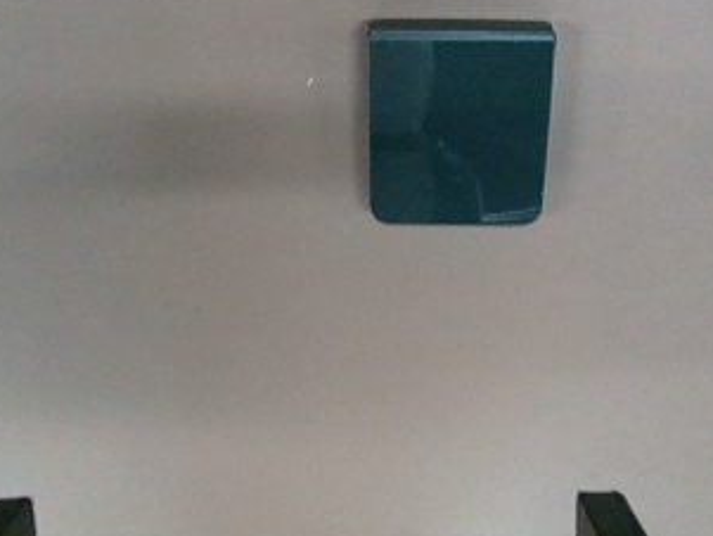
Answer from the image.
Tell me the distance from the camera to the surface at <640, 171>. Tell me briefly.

Approximately 0.377 metres.

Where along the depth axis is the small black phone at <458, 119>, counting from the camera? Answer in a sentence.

The camera is 0.357 metres from the small black phone at <458, 119>.

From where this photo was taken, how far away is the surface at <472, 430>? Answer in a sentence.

The depth is 0.452 metres.

